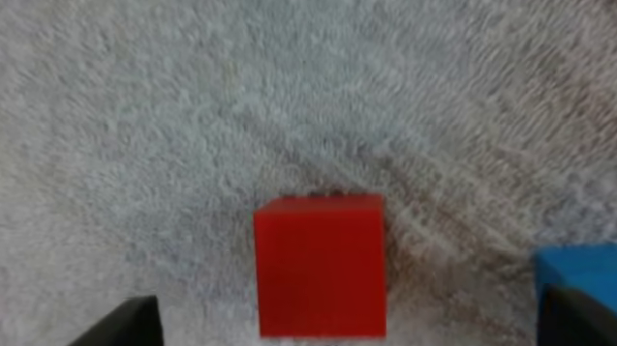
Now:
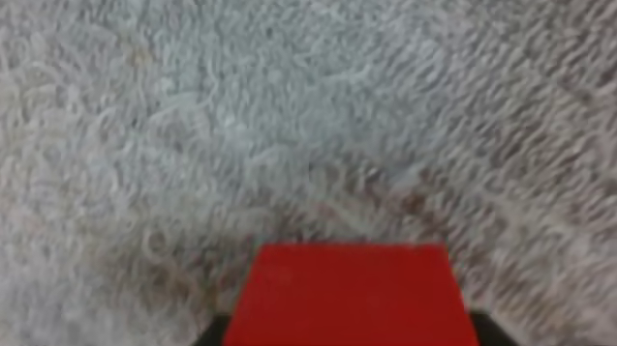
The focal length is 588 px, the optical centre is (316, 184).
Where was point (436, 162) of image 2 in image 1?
[399, 139]
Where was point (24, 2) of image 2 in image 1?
[163, 41]
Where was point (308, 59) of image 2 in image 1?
[326, 78]
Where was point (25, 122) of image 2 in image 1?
[152, 109]
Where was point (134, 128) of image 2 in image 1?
[219, 114]
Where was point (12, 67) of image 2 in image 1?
[149, 77]
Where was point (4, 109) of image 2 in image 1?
[139, 102]
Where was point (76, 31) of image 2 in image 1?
[191, 57]
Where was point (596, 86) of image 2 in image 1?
[486, 97]
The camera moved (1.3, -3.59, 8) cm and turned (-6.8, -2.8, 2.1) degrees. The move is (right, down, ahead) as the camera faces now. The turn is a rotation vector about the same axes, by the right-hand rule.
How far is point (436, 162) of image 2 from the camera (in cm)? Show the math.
Same point in image 1: (399, 139)
Lens distortion: small
Corrected for the turn = (399, 139) rotated by (6.8, 2.8, -2.1) degrees = (427, 64)
Parallax in y = 64 − 162 = -98 px
Pixels from centre = 64 − 184 = -120 px
Depth = (focal length × move down − pixels from centre × move ahead) / parallax = (588 × (-3.59) − (-120) × 8) / (-98) = (-2110.92 − (-960)) / (-98) = -1150.92 / (-98) = 11.7 cm
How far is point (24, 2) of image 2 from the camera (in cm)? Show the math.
Same point in image 1: (163, 41)
Lens distortion: small
Corrected for the turn = (163, 41) rotated by (6.8, 2.8, -2.1) degrees = (182, -28)
Parallax in x = 182 − 24 = 158 px
Pixels from centre = 182 − 316 = -134 px
Depth = (focal length × move right − pixels from centre × move ahead) / parallax = (588 × 1.3 − (-134) × 8) / 158 = (764.4 − (-1072)) / 158 = 1836.4 / 158 = 11.6 cm
